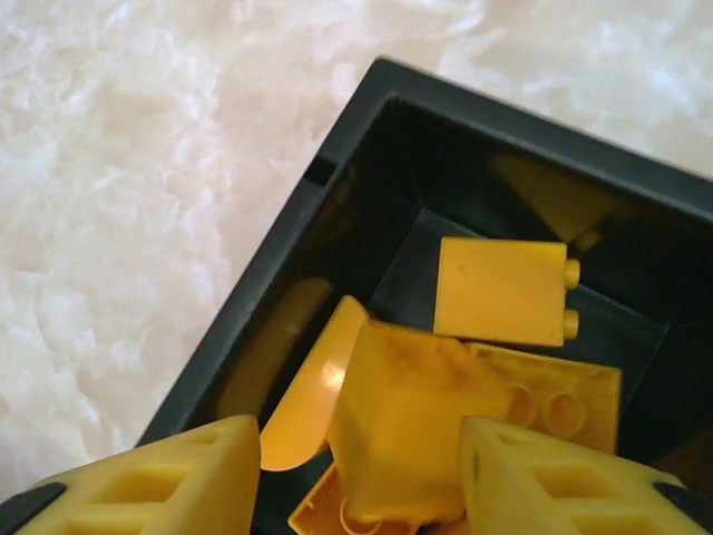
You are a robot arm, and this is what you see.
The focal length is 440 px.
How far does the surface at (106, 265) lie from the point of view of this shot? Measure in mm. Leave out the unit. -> 219
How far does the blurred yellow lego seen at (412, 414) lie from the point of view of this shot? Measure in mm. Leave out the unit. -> 116
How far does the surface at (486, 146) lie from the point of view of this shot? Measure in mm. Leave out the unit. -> 107
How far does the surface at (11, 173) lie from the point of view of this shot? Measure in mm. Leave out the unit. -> 250
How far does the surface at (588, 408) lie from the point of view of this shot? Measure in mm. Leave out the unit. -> 119
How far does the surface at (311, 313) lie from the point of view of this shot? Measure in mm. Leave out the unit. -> 136
